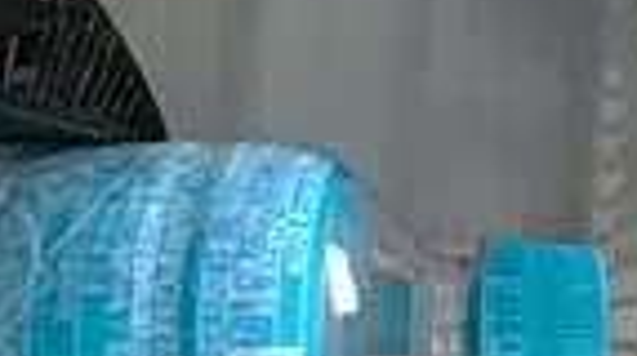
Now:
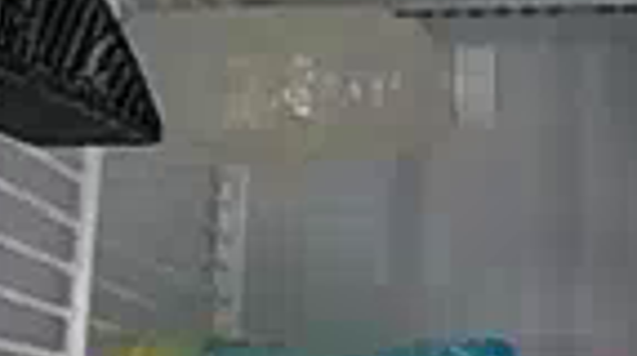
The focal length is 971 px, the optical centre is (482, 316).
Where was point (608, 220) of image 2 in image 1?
[457, 88]
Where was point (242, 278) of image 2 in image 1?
hidden
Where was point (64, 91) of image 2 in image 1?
on the gripper
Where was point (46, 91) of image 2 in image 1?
on the gripper
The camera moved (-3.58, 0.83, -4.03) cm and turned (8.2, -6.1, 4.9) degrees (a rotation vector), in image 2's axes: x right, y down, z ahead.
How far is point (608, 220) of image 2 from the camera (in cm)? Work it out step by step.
Match in image 1: (457, 88)
Lens distortion: small
Corrected for the turn = (457, 88) rotated by (-8.2, 6.1, -4.9) degrees = (547, 229)
Parallax in x = 547 - 608 = -61 px
Pixels from centre = 547 - 482 = 65 px
Depth = (focal length * move right - pixels from centre * move ahead) / parallax = (971 * (-3.58) - 65 * (-4.03)) / (-61) = (-3476.18 - (-261.95)) / (-61) = -3214.23 / (-61) = 52.7 cm
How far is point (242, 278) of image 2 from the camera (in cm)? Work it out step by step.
Match in image 1: hidden, so can't triangulate
Depth by eye: about 53.4 cm
